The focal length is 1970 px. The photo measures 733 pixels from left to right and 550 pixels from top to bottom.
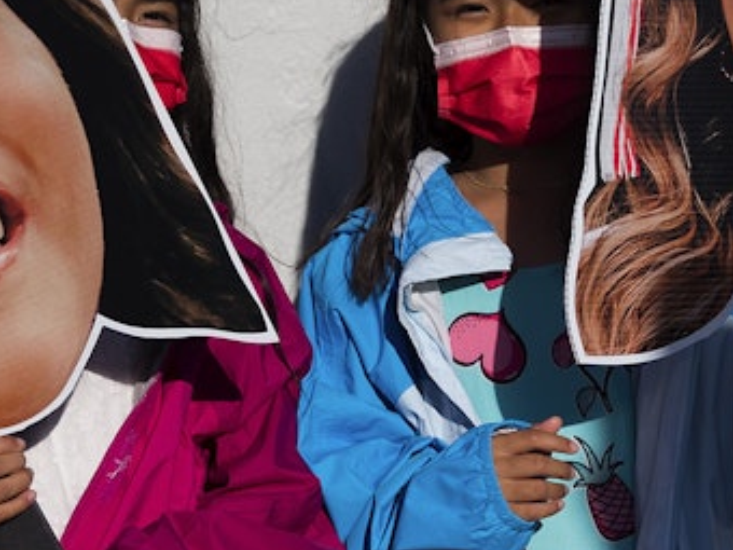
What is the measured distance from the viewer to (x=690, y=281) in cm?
227

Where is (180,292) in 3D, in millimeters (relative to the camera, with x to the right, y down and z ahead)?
(-211, 20, 2224)

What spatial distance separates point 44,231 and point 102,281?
9 centimetres

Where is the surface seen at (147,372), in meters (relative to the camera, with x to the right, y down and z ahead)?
(-0.26, 0.12, 2.35)

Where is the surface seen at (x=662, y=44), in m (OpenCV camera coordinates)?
(0.33, -0.26, 2.25)

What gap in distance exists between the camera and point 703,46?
2.27 m

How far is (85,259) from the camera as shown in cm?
219

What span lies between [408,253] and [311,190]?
46 centimetres

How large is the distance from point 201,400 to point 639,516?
55cm

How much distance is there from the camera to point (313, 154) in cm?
290

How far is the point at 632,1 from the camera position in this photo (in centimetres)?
224

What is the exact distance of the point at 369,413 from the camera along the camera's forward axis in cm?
246

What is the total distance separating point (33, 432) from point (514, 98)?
0.70 metres

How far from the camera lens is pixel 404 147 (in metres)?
2.57

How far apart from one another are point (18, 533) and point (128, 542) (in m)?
0.16

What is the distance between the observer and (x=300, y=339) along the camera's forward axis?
2447mm

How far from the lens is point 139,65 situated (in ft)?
7.24

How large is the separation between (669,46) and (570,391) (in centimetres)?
47
